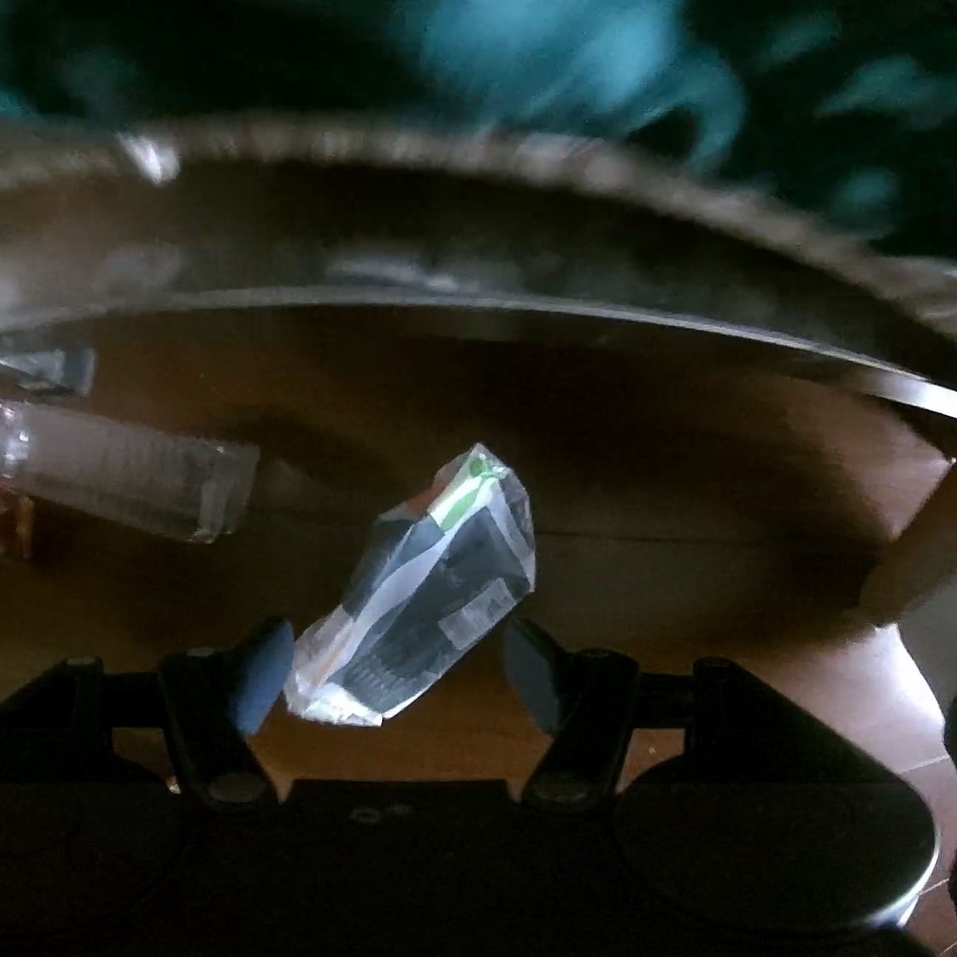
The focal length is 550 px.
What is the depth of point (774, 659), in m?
0.220
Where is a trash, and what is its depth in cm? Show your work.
Location: (447, 563)
Opposite edges: (290, 709), (524, 489)
Apparent span = sqrt((524 - 290)^2 + (709 - 489)^2) = 321 px
Physical span: about 12.5 cm
Distance = focal length * physical span / apparent span = 550 * 12.5 / 321 = 21.4 cm
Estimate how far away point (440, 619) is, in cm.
21.2
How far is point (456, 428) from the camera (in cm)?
23.7
